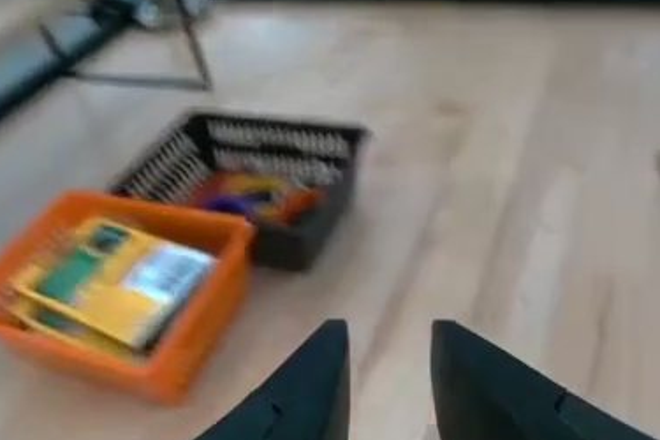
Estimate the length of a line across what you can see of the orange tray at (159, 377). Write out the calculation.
Real size ≈ 15.1 cm
Edge pixels: (7, 246), (230, 319)
Size in the image = √((230 - 7)² + (319 - 246)²) = 235 px
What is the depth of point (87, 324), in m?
0.315
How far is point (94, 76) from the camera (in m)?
0.655
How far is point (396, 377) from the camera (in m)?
0.314
